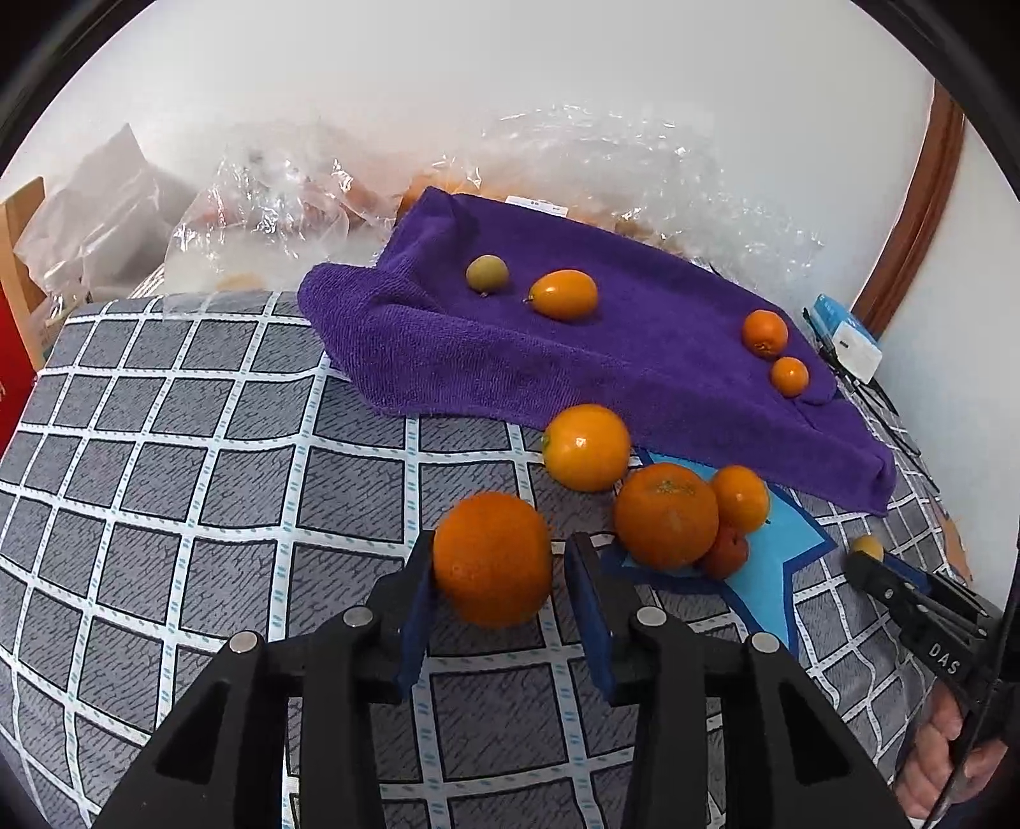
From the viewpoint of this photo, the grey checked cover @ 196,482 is 115mm away.
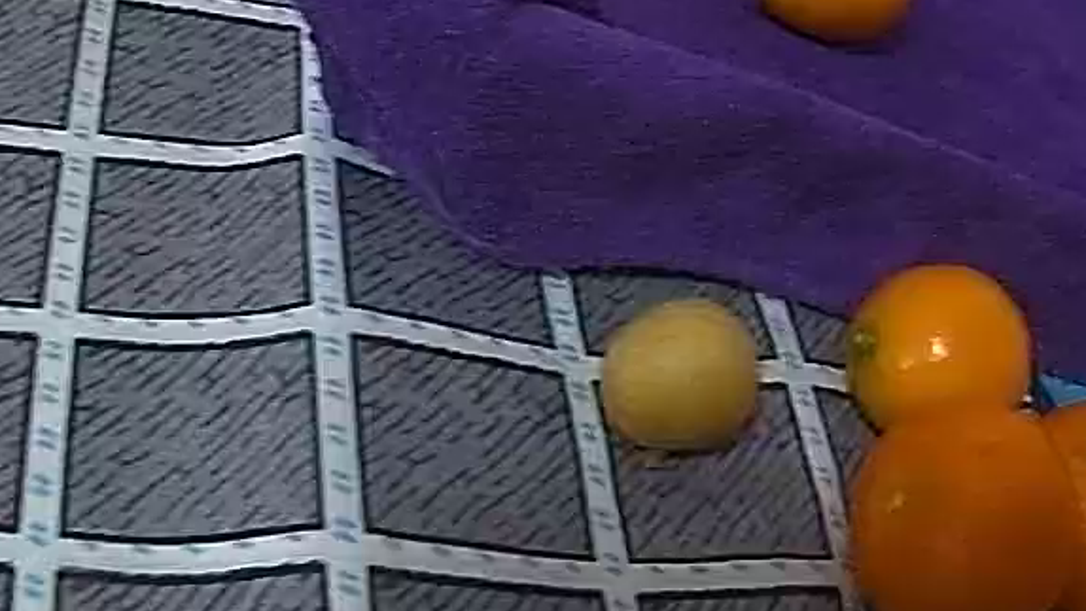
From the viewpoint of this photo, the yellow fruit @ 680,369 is 172mm away.
